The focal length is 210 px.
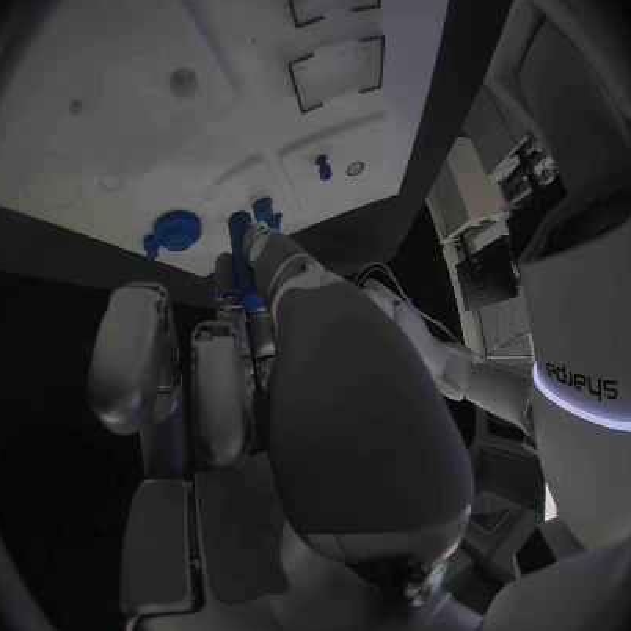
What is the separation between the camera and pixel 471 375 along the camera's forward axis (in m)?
0.435

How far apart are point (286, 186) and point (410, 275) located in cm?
120.2

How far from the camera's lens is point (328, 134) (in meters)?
0.177

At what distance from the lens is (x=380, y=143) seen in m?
0.203

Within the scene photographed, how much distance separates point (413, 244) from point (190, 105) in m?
1.377

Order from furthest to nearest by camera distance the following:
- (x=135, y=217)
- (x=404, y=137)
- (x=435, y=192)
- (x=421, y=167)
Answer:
(x=435, y=192) → (x=421, y=167) → (x=404, y=137) → (x=135, y=217)

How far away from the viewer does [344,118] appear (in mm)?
169

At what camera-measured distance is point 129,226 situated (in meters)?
0.177

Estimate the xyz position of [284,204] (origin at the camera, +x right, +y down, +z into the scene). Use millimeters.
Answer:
(-39, -116, 260)

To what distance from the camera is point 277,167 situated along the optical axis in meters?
0.200

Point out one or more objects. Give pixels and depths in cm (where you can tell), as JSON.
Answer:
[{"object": "blue knob", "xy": [173, 233], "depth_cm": 20.6}, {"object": "board", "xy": [135, 57]}]

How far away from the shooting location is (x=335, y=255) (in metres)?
0.513

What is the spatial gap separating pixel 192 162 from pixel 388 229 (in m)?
0.419

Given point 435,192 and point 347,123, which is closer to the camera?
point 347,123

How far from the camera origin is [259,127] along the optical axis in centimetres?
15.3

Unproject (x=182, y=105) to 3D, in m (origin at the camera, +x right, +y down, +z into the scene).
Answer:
(-0.091, -0.120, 0.103)

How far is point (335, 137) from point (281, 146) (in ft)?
0.172

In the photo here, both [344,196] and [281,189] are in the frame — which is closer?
[281,189]
